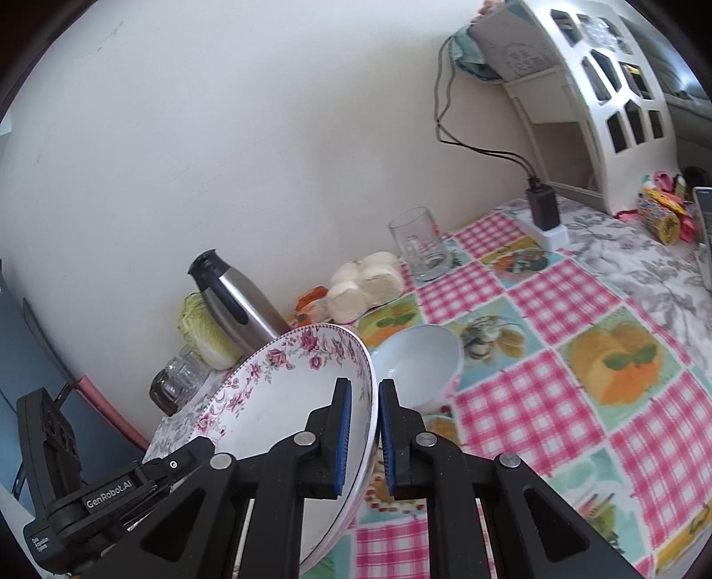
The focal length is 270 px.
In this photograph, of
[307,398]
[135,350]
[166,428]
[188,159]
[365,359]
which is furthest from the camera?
[135,350]

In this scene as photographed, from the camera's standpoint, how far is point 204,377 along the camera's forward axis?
0.673 meters

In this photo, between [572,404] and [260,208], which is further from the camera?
[260,208]

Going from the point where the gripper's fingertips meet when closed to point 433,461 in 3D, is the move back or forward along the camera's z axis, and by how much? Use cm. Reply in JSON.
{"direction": "back", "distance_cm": 6.3}

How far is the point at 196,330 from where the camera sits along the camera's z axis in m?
0.566

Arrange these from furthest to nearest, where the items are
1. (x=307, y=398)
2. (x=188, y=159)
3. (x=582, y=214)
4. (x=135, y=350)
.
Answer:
(x=135, y=350), (x=188, y=159), (x=582, y=214), (x=307, y=398)

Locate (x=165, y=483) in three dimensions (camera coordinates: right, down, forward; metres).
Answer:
(-0.127, 0.110, 0.117)

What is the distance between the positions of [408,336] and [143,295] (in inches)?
34.76

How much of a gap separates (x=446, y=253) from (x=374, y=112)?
36.3 cm

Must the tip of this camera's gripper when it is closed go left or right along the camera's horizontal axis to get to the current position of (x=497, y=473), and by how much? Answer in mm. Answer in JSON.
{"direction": "right", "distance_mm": 37}

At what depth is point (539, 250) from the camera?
1.210 feet

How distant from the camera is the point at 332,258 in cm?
67.4

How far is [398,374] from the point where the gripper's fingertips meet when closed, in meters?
0.186

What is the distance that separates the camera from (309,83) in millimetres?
446

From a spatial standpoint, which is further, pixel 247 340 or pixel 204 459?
pixel 247 340

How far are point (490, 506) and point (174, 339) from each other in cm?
101.3

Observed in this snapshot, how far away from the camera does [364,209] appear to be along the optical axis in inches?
24.06

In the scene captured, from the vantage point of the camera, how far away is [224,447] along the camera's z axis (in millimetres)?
181

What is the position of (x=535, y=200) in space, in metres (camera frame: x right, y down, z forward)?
(0.265, -0.173, 0.329)

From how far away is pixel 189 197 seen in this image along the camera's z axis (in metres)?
0.568

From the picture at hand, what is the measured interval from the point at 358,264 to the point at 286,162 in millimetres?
300

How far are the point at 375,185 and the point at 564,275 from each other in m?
0.448

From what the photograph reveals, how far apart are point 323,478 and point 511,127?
753mm

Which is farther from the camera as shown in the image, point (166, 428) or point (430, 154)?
point (166, 428)

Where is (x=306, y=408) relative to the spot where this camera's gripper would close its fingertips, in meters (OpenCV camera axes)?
(-0.038, 0.028, 0.047)

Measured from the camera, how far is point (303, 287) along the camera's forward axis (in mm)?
712

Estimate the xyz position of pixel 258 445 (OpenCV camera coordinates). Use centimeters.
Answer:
(-7.6, 9.8, 17.7)
